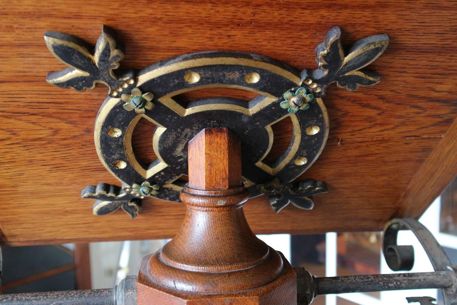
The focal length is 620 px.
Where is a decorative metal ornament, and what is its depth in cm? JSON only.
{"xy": [209, 111], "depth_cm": 60.9}
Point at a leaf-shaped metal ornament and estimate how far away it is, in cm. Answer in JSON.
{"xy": [88, 63], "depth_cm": 55.3}
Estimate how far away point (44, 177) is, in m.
0.683
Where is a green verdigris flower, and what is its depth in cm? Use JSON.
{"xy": [296, 100], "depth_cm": 60.1}
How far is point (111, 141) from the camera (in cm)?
63.3
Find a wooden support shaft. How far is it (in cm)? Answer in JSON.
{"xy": [215, 240], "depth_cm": 59.7}
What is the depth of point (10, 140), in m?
0.640
